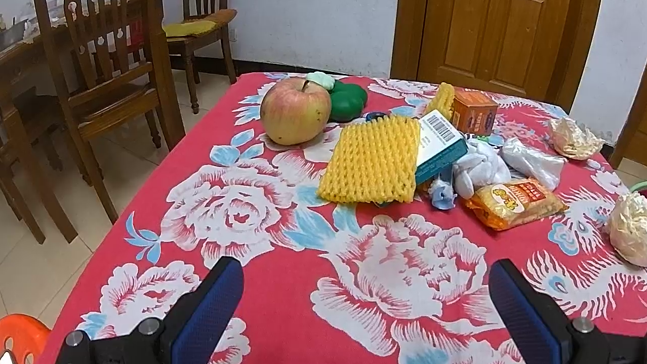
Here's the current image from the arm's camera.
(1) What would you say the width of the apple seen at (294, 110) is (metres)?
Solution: 0.072 metres.
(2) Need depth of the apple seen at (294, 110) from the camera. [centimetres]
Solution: 28.7 centimetres.
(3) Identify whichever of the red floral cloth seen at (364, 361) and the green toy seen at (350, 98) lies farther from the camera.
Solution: The green toy.
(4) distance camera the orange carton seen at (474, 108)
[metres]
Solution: 0.339 metres.
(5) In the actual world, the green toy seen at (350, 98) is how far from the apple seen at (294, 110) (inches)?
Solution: 4.1 inches.
